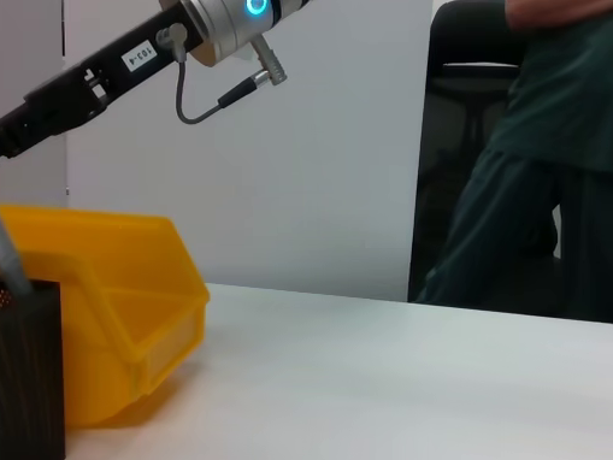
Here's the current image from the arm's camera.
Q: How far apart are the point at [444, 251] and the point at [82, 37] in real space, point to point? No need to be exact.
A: Roughly 45 inches in a straight line.
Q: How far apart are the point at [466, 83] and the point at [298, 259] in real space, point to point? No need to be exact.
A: Roughly 63 inches in a straight line.
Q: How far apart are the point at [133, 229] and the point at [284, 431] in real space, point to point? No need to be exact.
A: Roughly 8 inches in a straight line.
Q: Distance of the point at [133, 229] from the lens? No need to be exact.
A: The camera is 22 inches from the point at [133, 229].
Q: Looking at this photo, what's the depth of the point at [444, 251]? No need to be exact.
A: Roughly 69 inches from the viewpoint.
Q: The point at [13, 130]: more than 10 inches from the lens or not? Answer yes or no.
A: Yes.
